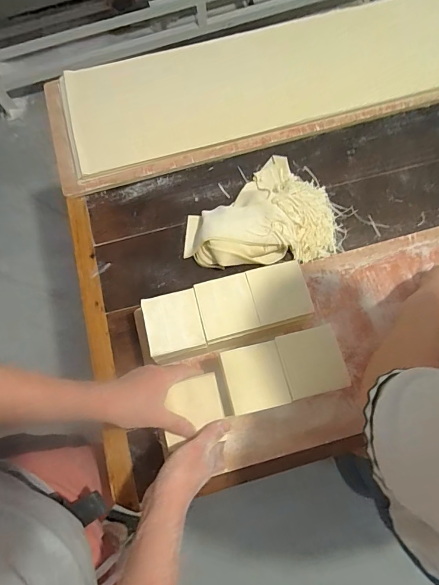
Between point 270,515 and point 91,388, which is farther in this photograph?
point 270,515

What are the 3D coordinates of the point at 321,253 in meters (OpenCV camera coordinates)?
(0.192, -0.075, 0.708)

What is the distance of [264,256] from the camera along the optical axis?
2.303 feet

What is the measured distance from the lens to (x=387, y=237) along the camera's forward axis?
717 mm

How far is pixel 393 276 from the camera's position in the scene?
26.71 inches

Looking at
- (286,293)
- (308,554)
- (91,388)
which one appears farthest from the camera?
(308,554)

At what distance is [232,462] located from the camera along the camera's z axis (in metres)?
0.59

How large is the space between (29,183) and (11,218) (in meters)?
0.19

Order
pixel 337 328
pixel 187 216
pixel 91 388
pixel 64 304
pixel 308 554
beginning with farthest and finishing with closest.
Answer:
1. pixel 64 304
2. pixel 308 554
3. pixel 187 216
4. pixel 337 328
5. pixel 91 388

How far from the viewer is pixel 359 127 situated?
0.79m

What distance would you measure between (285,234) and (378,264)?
180 millimetres

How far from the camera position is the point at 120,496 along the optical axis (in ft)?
1.96

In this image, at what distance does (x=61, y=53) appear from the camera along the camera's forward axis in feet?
5.97

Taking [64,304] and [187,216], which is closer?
[187,216]

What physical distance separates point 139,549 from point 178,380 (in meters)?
0.21

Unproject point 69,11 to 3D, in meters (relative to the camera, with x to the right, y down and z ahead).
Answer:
(-0.755, -1.411, 1.882)

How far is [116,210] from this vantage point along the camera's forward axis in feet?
2.46

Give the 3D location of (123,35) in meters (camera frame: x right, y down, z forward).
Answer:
(-0.468, -1.256, 1.831)

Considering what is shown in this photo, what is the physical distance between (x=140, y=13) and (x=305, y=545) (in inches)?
84.15

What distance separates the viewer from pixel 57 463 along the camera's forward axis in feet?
2.01

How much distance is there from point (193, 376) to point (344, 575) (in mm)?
1575

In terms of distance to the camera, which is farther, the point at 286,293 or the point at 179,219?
the point at 179,219

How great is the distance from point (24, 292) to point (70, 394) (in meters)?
1.31
